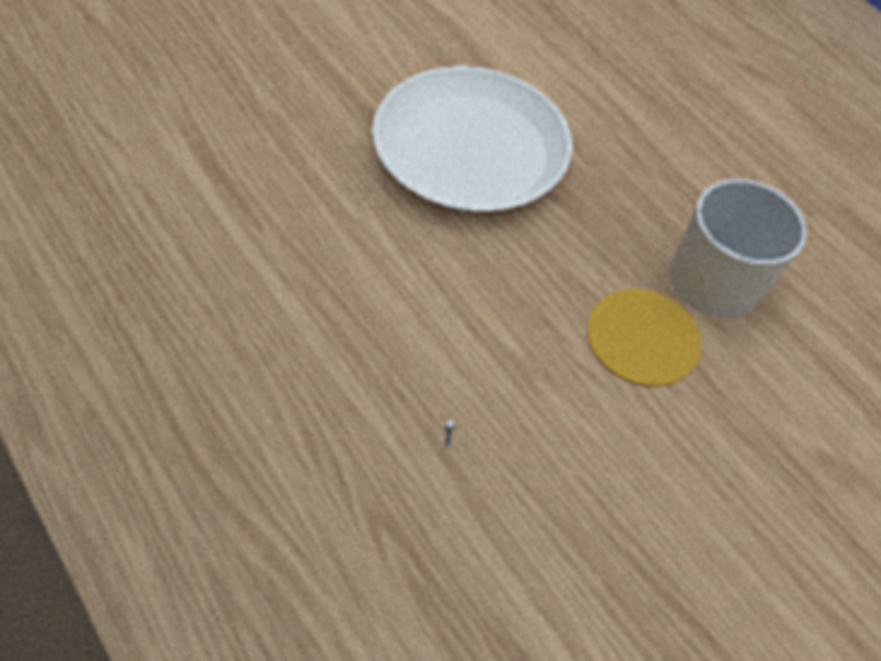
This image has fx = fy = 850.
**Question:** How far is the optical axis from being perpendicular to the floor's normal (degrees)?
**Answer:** About 55 degrees.

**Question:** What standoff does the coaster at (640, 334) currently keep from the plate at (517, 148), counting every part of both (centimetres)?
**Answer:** About 11.7 cm.

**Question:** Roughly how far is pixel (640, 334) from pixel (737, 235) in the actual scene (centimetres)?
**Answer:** About 14.9 cm.

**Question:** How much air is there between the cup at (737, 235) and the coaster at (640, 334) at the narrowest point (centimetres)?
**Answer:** About 0.9 cm.

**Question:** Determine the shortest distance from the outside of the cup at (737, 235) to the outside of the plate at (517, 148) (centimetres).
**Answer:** About 13.0 cm.

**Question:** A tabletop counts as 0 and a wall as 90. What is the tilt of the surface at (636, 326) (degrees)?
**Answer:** About 0 degrees.

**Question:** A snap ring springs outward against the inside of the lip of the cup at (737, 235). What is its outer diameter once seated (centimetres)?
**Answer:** About 9.0 cm.

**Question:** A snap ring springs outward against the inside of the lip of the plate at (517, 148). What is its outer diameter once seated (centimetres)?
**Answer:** About 19.0 cm.

